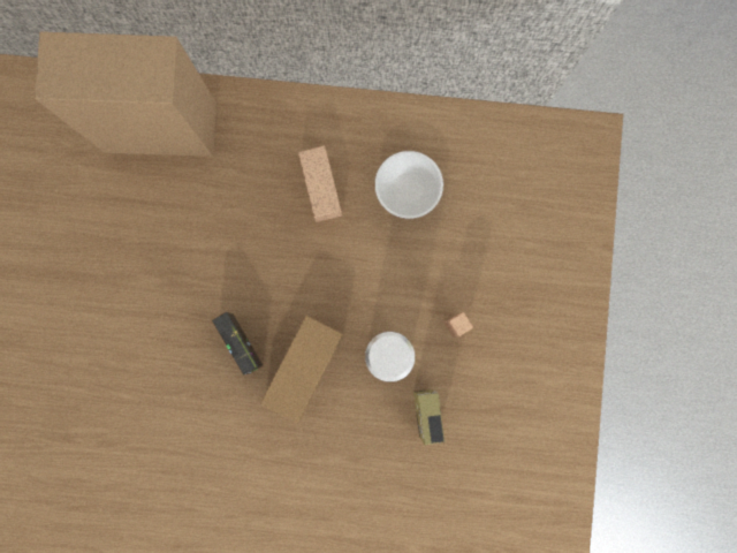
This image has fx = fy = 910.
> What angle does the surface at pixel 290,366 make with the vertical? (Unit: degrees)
90
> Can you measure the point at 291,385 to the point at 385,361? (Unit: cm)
13.7
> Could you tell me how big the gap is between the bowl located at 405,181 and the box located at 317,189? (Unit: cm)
4.6
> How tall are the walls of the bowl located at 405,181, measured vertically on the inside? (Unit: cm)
2.2
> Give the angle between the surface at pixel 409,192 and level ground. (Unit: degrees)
0
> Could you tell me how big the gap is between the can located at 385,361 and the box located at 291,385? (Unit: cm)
3.2
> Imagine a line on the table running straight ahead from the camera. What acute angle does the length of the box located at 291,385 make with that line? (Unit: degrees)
27
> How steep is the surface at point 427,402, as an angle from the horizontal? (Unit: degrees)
0
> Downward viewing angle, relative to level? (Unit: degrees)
85
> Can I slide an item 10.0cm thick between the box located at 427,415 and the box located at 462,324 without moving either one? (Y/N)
N
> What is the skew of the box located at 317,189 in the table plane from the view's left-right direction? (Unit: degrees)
76
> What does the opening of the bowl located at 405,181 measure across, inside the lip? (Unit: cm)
7.7
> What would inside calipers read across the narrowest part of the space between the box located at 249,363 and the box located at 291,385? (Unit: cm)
2.2
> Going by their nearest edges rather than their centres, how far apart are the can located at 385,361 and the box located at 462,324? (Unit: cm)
5.3
